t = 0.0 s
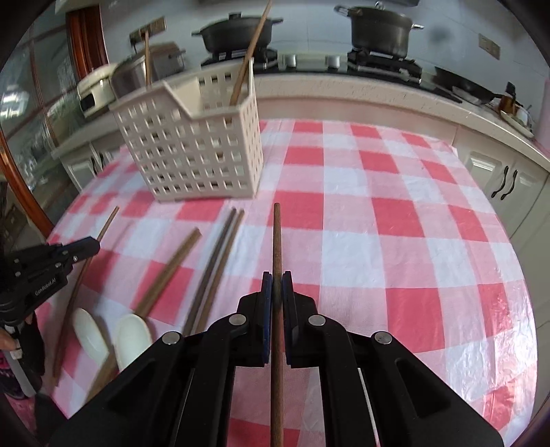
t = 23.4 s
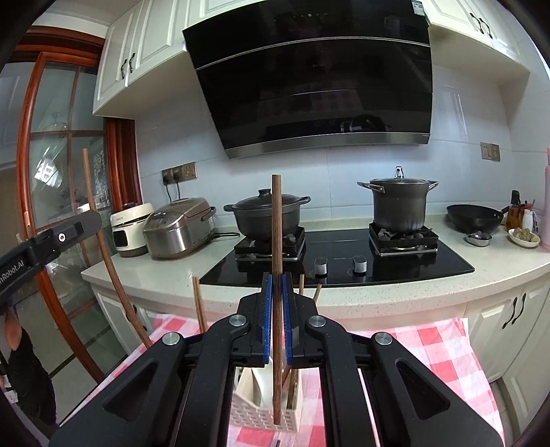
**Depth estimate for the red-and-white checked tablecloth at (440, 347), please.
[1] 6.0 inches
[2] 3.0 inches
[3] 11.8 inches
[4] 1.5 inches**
[3]

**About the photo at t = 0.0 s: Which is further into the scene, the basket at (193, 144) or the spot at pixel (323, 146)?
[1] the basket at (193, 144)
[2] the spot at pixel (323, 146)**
[2]

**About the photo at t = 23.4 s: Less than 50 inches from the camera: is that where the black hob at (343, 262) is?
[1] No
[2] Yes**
[2]

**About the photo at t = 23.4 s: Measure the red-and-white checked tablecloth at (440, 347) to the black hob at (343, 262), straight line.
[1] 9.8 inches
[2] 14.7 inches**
[2]

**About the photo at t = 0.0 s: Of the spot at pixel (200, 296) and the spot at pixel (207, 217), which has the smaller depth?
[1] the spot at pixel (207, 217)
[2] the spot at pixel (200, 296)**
[2]

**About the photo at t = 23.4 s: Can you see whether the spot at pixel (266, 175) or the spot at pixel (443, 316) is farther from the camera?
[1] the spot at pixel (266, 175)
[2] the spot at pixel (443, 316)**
[1]

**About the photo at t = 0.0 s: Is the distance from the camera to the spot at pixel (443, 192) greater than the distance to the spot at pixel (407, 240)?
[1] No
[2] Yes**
[2]

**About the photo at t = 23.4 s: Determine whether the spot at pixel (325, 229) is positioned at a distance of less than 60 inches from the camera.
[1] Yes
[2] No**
[1]

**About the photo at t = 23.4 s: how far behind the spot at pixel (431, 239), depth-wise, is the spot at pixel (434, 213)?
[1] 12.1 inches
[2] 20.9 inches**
[1]

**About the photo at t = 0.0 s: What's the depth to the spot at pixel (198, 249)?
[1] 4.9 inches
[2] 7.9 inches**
[2]

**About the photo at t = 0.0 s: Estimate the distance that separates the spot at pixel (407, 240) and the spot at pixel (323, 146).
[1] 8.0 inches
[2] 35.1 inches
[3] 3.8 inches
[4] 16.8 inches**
[1]

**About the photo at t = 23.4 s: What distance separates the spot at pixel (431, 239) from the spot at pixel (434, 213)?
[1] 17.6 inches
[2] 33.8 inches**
[1]

